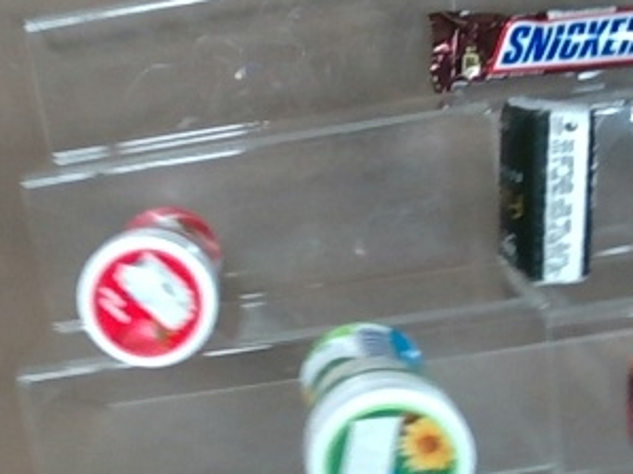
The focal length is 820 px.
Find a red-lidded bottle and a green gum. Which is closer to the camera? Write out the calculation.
Red-lidded bottle: at (147, 290), depth ≈ 32.2 cm
Green gum: at (386, 449), depth ≈ 26.6 cm
Comparison: 26.6 < 32.2
Answer: green gum
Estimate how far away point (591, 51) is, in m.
0.41
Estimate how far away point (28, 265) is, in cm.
50.0
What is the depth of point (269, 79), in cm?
47.0
